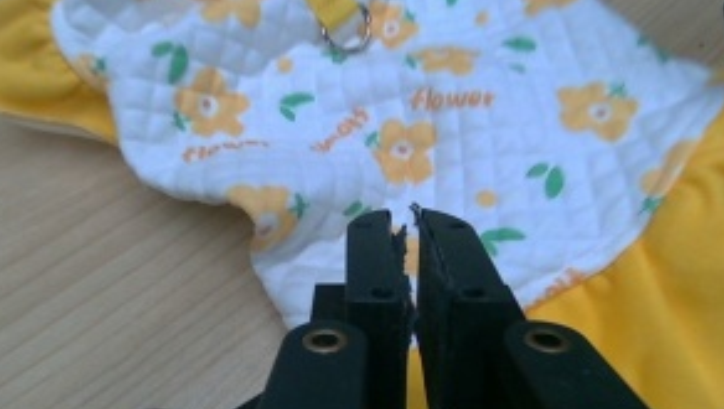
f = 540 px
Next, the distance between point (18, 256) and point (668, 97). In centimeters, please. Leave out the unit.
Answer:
24.1
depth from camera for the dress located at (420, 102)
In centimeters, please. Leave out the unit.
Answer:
20.9
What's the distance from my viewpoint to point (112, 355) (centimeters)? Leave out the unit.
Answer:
16.3
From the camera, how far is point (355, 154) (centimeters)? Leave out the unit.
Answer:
19.3
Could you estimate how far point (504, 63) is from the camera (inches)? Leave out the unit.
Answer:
8.8
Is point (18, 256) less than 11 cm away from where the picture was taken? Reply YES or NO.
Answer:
NO
